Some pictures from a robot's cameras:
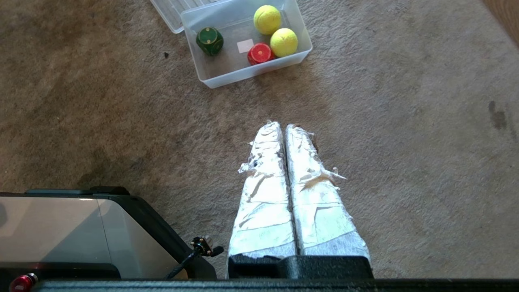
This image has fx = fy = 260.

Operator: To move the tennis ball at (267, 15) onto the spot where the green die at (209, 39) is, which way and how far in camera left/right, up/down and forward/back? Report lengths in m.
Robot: Left 0.136 meters, then down 0.062 meters, then back 0.009 meters.
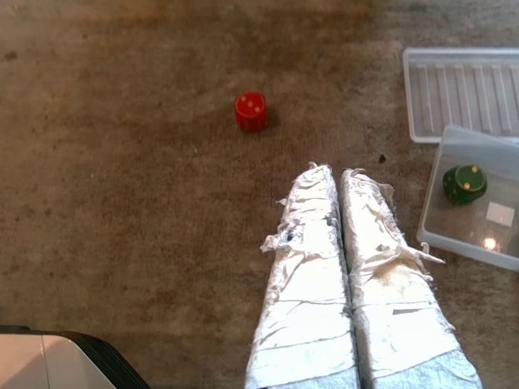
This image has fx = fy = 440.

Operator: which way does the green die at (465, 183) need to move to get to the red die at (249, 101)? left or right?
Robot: Left.
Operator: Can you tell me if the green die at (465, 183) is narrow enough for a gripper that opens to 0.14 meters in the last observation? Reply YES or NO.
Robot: YES.
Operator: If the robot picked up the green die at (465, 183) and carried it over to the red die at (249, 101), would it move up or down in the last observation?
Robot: Up.
